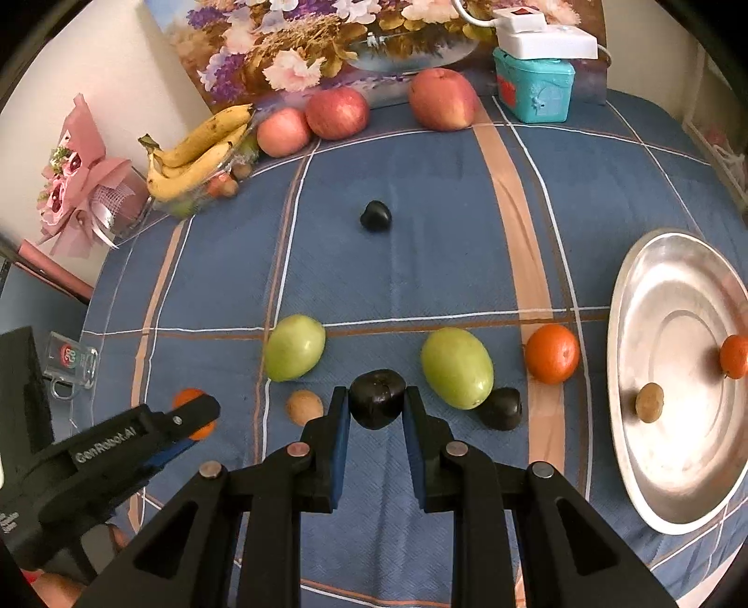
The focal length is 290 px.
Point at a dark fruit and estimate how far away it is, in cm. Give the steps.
Location: (375, 393)
Edge pixels: (377, 370), (377, 429)
Span in pixels = 429 - 370 = 59 px
Actual span ≈ 2.5 cm
Depth = focal length · actual span / span in pixels = 290 · 2.5 / 59 = 12.3 cm
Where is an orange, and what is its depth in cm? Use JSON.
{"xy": [551, 351], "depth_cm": 14.1}
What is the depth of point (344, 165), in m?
0.28
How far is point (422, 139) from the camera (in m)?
0.26
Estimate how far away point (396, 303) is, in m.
0.21
